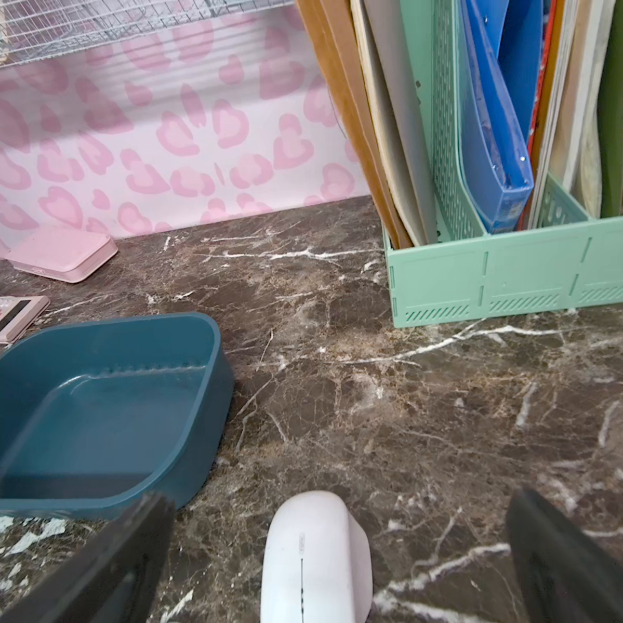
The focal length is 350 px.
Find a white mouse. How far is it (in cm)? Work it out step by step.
Pixel: (318, 564)
Edges: (264, 557), (370, 557)
Size in pixels = 370 - 264 = 106 px
Real size ~ 6.8 cm
Depth = focal length * real size / size in pixels = 350 * 6.8 / 106 = 22.5 cm
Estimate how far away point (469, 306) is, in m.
0.338
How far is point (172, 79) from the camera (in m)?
0.499
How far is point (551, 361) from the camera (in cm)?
30.4
